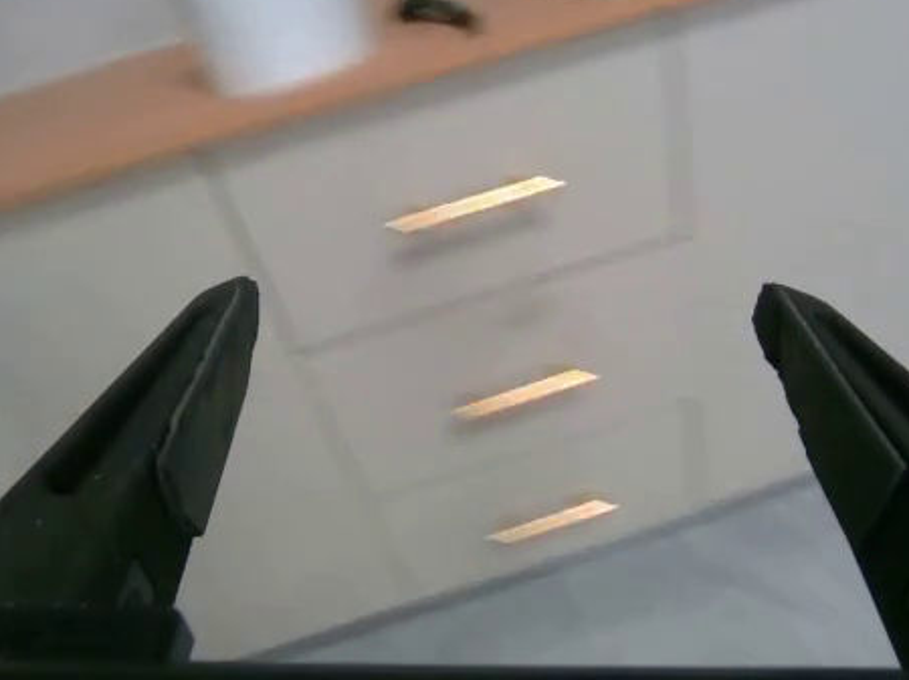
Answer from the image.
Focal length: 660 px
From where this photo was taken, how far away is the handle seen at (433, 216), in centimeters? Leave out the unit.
57.3
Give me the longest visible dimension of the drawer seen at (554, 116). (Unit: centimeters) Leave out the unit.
36.2
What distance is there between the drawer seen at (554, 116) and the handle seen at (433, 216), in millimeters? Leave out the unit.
131
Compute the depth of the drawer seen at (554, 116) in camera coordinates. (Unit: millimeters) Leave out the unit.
543
